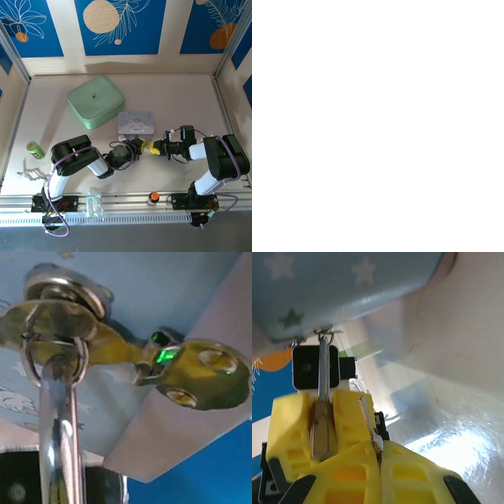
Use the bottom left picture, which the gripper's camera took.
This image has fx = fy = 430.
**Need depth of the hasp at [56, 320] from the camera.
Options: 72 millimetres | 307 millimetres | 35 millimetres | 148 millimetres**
72 millimetres

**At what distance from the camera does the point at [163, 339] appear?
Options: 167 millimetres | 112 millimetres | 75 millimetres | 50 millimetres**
75 millimetres

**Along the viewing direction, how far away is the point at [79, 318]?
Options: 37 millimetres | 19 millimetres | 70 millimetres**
70 millimetres

